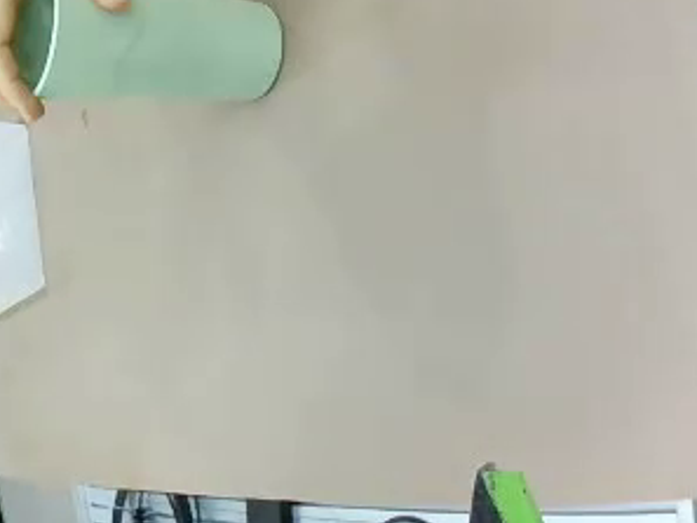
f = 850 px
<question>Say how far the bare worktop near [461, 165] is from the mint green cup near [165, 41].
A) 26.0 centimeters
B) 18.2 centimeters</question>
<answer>B</answer>
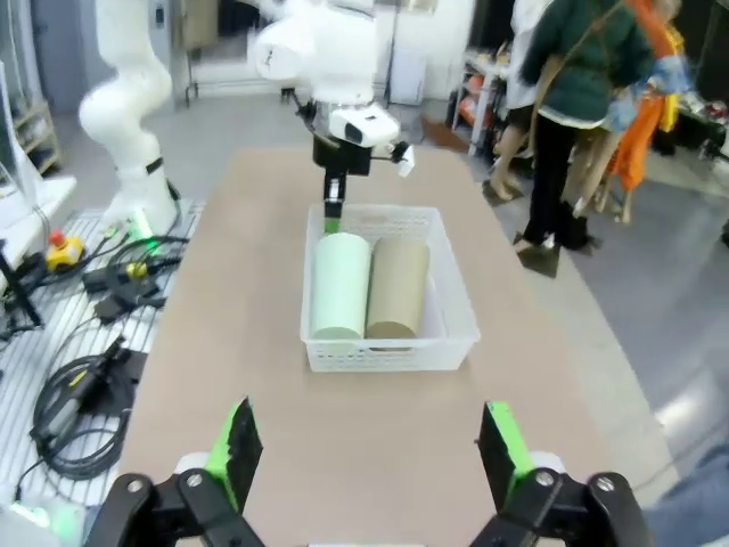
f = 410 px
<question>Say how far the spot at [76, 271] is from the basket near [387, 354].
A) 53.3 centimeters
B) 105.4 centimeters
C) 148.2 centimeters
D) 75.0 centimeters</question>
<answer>D</answer>
